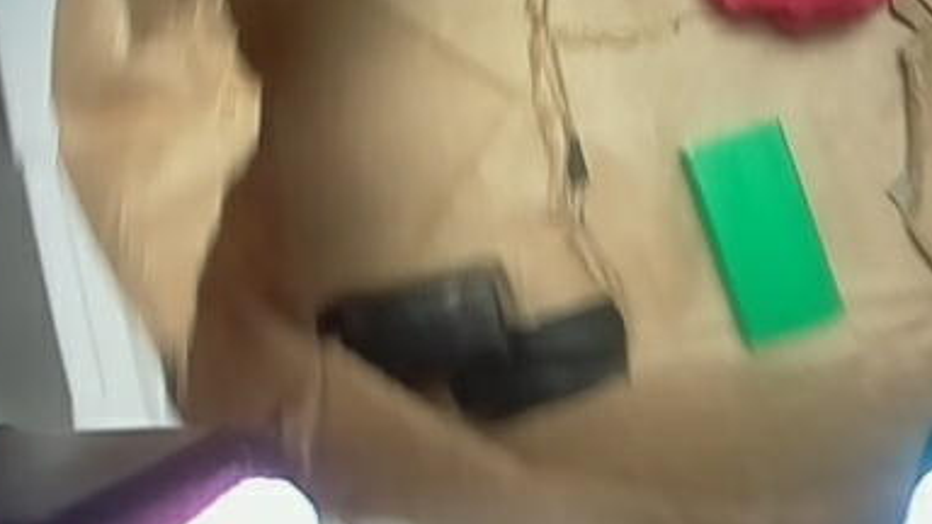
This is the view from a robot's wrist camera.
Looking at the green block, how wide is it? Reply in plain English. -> My estimate is 30mm.
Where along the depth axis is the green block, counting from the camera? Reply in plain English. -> 229mm.
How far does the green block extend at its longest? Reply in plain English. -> I'd guess 60mm.
